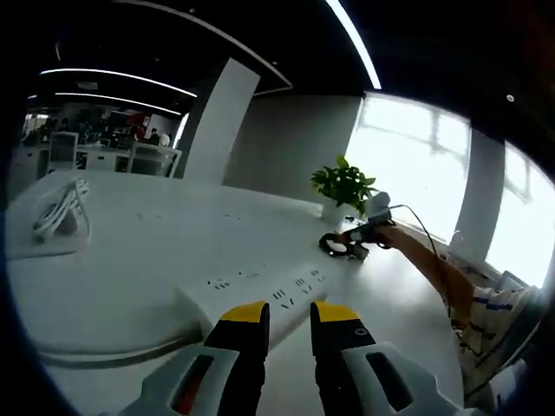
I want to know how far the white power strip at (256, 289) is from the camera. In mm, please. Answer: 175 millimeters
What's the depth of the potted green plant at (344, 185) in this frame, in mm? Answer: 905 millimeters
How far from the camera would you say the white desk at (156, 252) is, in mm? Answer: 207 millimeters
Distance, the potted green plant at (344, 185) to the white power strip at (256, 289), in mm? Answer: 839 millimeters
how much further is the point at (388, 116) than the point at (197, 233) from the cam
In mm, please. Answer: 1736 millimeters
